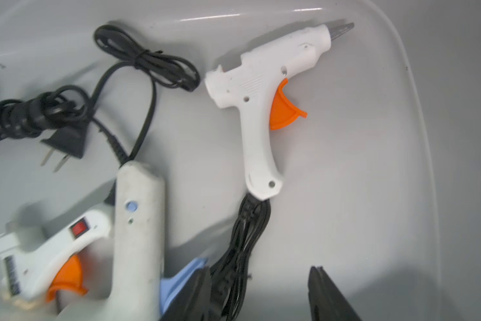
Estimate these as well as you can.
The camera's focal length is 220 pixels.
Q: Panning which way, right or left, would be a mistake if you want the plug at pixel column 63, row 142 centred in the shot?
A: Right
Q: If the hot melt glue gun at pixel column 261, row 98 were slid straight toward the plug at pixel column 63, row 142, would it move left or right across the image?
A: Left
